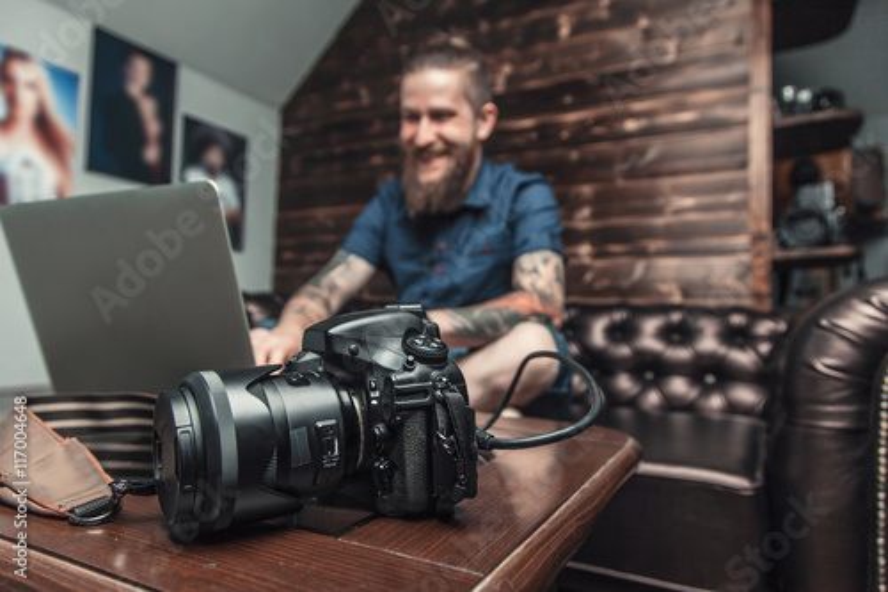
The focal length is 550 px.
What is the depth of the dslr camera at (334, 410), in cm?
40.2
